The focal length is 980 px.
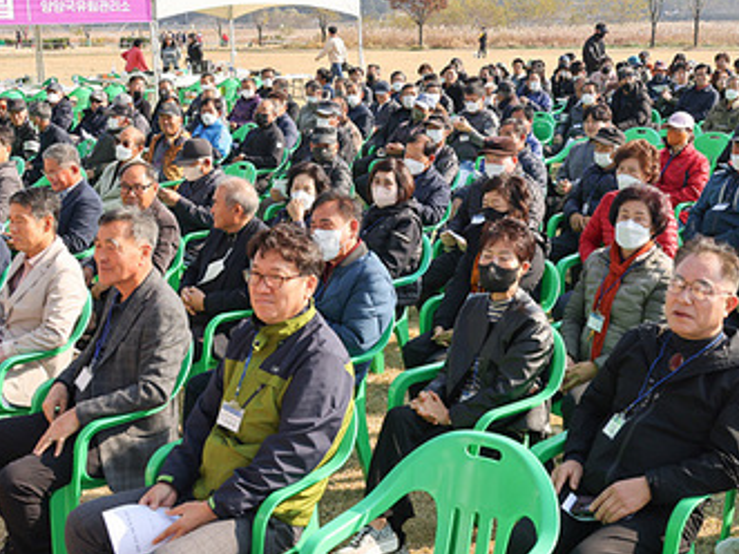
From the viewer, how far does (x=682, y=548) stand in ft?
10.4

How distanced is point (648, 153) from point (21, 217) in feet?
11.9

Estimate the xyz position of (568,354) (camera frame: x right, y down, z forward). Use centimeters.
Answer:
(92, 35, 445)

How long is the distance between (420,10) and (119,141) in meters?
63.3

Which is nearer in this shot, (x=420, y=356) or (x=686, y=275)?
(x=686, y=275)

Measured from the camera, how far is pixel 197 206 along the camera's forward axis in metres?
7.10

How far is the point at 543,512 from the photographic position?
8.49ft

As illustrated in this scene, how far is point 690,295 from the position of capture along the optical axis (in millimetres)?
3094

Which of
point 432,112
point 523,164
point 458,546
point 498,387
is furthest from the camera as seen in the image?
point 432,112

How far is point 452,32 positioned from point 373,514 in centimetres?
6337

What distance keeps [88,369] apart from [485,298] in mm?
1600

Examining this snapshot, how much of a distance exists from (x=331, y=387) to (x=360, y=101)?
10.8 metres

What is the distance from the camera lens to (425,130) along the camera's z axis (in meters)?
7.69

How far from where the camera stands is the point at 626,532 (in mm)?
2894

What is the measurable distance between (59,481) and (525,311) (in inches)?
72.7

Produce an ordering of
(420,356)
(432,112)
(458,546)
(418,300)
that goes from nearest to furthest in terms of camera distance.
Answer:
(458,546) → (420,356) → (418,300) → (432,112)

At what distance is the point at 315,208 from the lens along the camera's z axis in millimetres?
4610

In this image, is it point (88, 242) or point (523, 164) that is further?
point (523, 164)

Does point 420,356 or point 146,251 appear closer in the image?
point 146,251

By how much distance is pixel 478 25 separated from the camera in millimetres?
74508

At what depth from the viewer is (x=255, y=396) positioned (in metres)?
3.30

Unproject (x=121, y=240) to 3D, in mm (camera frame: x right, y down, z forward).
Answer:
(-948, -144, 3831)

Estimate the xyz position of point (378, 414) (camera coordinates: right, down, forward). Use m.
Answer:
(0.05, 0.76, 5.44)
